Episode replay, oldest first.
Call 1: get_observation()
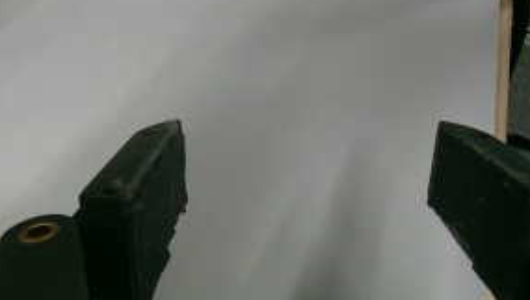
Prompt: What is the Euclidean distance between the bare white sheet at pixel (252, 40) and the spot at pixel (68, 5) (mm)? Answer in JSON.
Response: {"result_mm": 114}

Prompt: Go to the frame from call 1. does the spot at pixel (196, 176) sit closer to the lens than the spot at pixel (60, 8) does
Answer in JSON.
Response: {"result": true}

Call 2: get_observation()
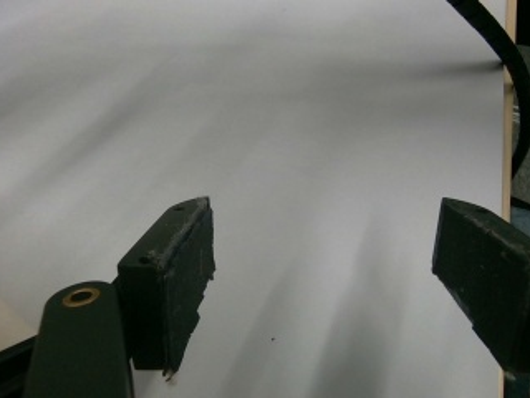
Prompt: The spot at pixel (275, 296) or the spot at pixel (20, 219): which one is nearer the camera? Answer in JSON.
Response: {"result": "spot at pixel (275, 296)"}

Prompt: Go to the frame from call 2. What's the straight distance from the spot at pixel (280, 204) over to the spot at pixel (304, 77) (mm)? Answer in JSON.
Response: {"result_mm": 102}

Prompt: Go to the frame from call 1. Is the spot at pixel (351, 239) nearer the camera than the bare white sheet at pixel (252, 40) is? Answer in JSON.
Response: {"result": true}

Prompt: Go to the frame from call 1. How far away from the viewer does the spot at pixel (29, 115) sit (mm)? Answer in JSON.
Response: {"result_mm": 189}

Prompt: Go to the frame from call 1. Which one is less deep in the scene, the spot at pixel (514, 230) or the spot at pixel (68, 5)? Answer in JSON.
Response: {"result": "spot at pixel (514, 230)"}

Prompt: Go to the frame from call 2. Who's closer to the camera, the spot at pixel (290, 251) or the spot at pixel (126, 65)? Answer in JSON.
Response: {"result": "spot at pixel (290, 251)"}

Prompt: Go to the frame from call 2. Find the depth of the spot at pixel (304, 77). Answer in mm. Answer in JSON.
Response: {"result_mm": 228}

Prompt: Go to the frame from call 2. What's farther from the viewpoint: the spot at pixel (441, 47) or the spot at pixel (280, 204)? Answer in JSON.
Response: {"result": "spot at pixel (441, 47)"}

